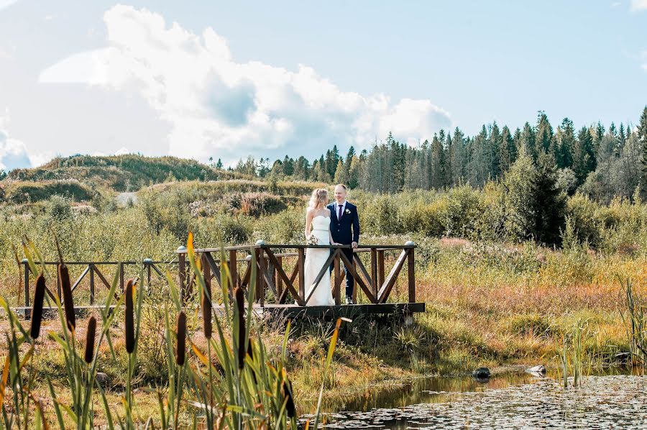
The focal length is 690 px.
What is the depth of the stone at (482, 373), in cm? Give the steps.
Edge pixels: (472, 373), (491, 373)
Physical size ~ 26.1 cm
Size in the image = 491 - 472 = 19 px
Depth = focal length * physical size / size in the image = 690 * 26.1 / 19 = 947.8 cm
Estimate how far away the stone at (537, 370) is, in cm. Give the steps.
Edge pixels: (526, 371), (546, 369)
Physical size ~ 27.4 cm
Size in the image = sqrt((546 - 526)**2 + (371 - 369)**2) = 20 px
Depth = focal length * physical size / size in the image = 690 * 27.4 / 20 = 945.3 cm
